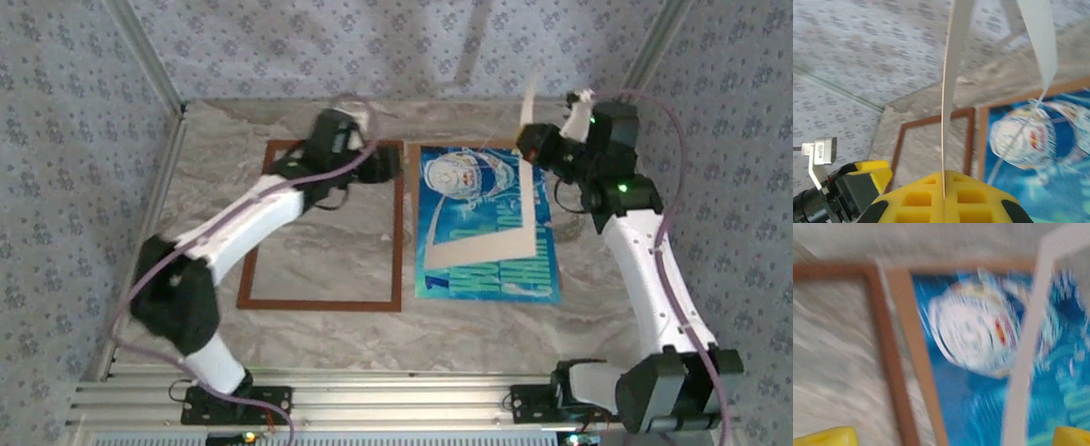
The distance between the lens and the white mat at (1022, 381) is 34.8 centimeters.
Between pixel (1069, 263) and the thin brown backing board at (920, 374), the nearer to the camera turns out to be the thin brown backing board at (920, 374).
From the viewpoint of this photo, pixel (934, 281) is 36.0 centimeters away.
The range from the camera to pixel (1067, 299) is 44.5 centimeters.
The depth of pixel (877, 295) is 31.2 centimeters.
